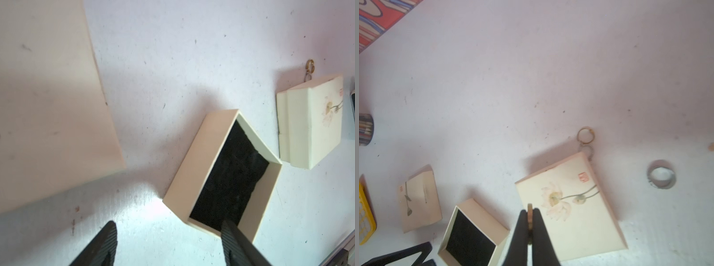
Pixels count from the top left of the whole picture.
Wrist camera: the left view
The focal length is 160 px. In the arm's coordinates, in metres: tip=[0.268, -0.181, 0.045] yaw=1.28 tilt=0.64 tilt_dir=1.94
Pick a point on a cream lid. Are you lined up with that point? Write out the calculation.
Cream lid: at (13, 98)
Spot straight below the gripper: (146, 206)
Offset right in the image ≈ -0.067 m
Offset up in the image ≈ 0.070 m
Image right, in the arm's axes = (cos(yaw), sin(yaw)) = (cos(1.28), sin(1.28)) = (0.287, 0.958)
Image up, in the arm's axes = (-sin(yaw), cos(yaw)) = (-0.958, 0.287)
Move = offset right × image right + offset up × image up = -0.067 × (0.287, 0.958) + 0.070 × (-0.958, 0.287) = (-0.086, -0.044) m
Goal = tip + move = (0.268, -0.181) + (-0.086, -0.044) = (0.182, -0.225) m
Length of the move = √((-0.086)² + (-0.044)²) = 0.097 m
Lined up (within 0.02 m)? 0.097 ≥ 0.02, so no
